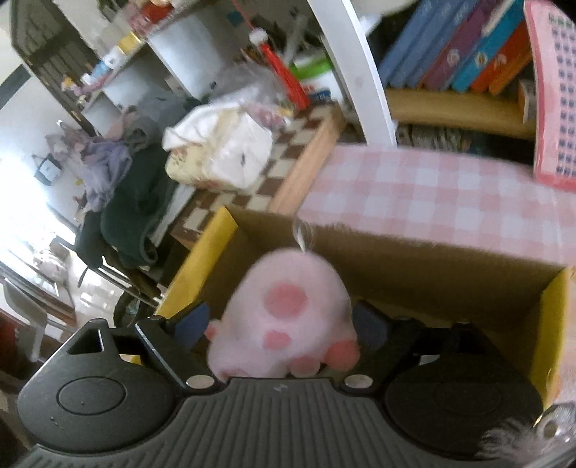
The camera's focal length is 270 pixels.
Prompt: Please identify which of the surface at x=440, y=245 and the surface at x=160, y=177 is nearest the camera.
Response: surface at x=440, y=245

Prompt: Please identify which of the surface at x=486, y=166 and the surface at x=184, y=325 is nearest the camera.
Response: surface at x=184, y=325

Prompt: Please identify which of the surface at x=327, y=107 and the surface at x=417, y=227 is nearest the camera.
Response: surface at x=417, y=227

